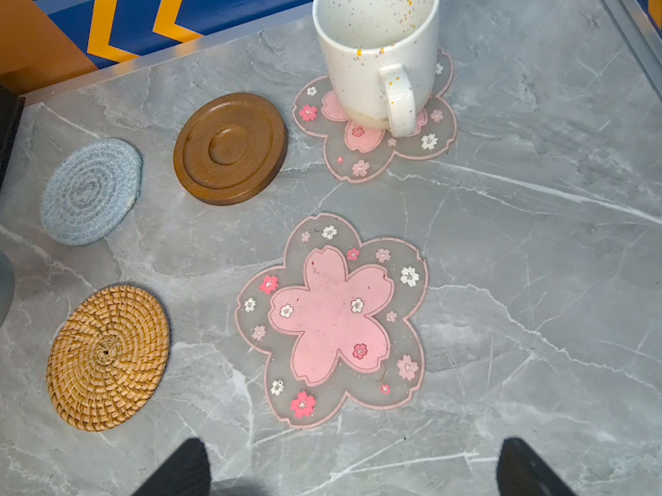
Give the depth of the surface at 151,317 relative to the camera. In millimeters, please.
It's 330 mm away.

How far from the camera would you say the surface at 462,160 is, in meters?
0.319 m or so.

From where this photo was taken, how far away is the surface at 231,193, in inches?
It's 13.6 in away.

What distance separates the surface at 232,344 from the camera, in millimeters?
It's about 314 mm away.

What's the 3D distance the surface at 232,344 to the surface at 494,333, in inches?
Somewhere around 7.9 in.

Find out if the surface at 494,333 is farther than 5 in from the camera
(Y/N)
Y.

